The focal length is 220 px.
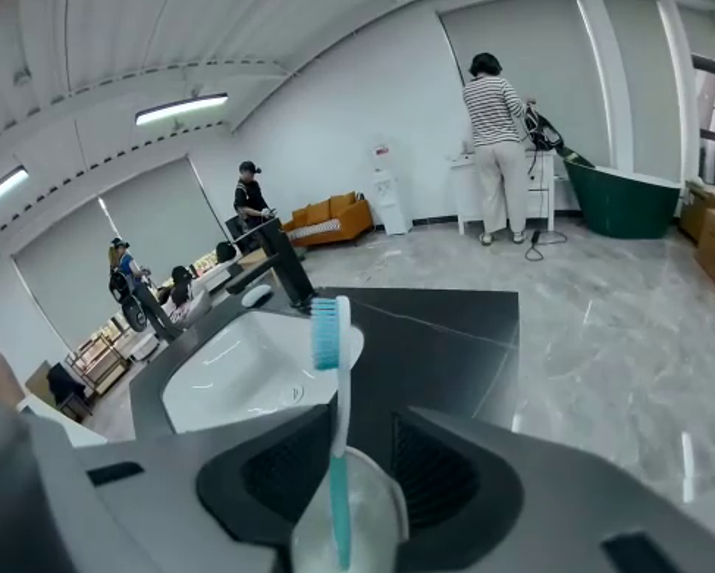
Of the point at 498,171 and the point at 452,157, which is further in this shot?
the point at 452,157

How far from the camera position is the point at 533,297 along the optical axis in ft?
3.896

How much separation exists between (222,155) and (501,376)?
17.418ft

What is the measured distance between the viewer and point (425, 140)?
2387 millimetres

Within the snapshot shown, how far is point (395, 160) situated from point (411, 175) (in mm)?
291

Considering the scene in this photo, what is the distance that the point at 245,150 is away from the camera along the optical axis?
3866mm

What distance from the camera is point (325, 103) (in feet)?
8.748

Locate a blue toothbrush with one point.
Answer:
[339,500]

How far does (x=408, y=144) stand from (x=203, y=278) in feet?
12.926

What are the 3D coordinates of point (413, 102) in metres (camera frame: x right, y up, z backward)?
(0.644, 2.194, -2.181)

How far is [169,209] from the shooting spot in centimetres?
326.7

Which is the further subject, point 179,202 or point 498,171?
point 179,202

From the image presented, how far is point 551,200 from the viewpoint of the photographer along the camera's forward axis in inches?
63.56

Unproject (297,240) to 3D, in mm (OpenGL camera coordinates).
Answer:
(-984, 764, -3547)

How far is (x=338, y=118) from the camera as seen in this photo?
107.21 inches

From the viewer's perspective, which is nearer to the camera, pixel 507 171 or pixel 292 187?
pixel 507 171

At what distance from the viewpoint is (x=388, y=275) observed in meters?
2.057

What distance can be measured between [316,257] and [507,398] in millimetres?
3192
